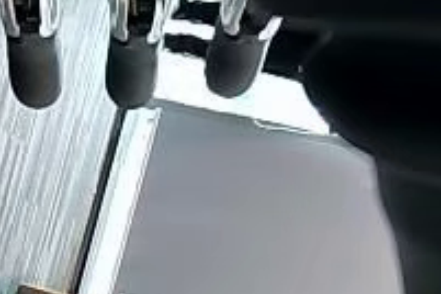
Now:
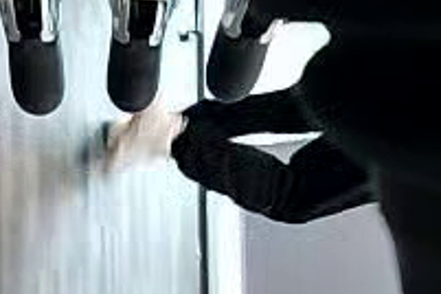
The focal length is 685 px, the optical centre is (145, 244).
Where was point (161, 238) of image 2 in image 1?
[62, 167]
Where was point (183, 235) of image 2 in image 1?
[84, 169]
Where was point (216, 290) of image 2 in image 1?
[103, 227]
